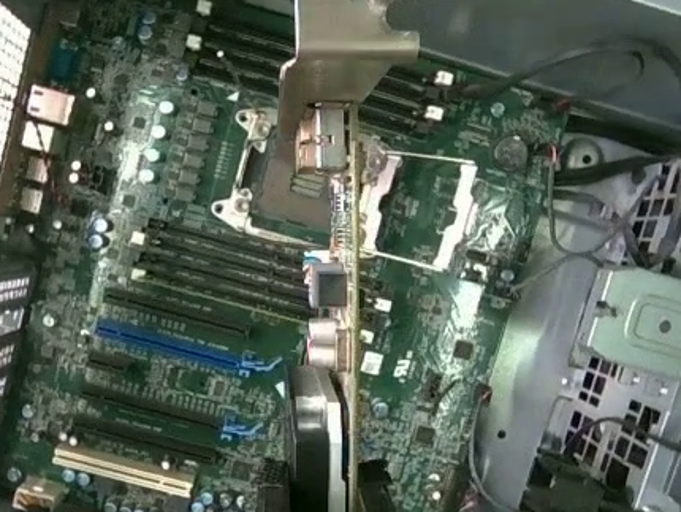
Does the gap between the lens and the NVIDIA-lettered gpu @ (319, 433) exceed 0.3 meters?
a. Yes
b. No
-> b
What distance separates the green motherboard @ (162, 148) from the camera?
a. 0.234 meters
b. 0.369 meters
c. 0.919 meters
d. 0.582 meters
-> b
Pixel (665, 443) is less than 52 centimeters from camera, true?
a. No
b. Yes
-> b
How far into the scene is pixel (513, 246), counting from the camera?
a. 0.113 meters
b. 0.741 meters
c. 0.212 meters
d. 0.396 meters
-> d
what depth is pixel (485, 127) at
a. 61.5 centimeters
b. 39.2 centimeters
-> b
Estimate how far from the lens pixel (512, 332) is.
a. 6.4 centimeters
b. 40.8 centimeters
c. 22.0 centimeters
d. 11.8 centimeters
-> b
